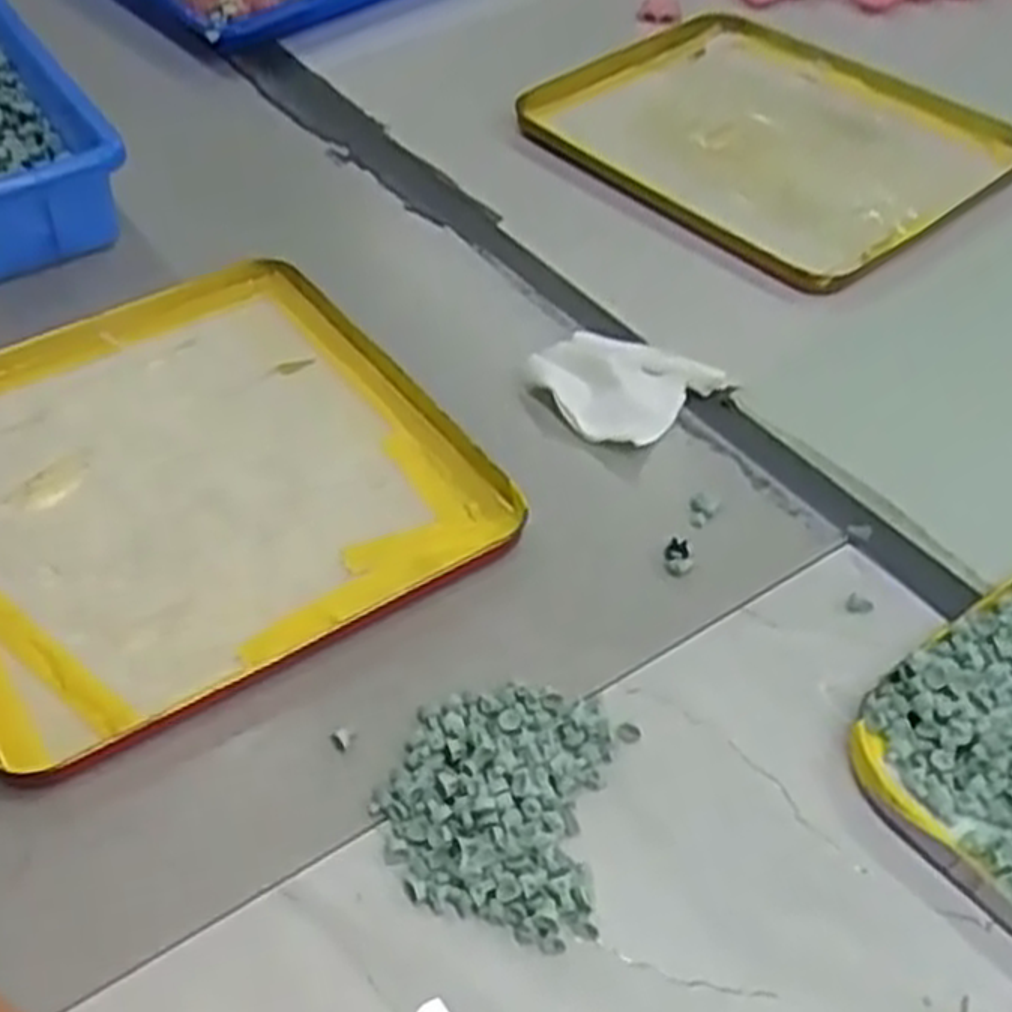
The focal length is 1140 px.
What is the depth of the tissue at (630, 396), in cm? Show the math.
Edges: (544, 349), (733, 388)
Physical span ≈ 9.2 cm
Apparent span = √((733 - 544)² + (388 - 349)²) = 193 px
Distance from the camera = focal length · physical span / apparent span = 1140 · 9.2 / 193 = 54.3 cm
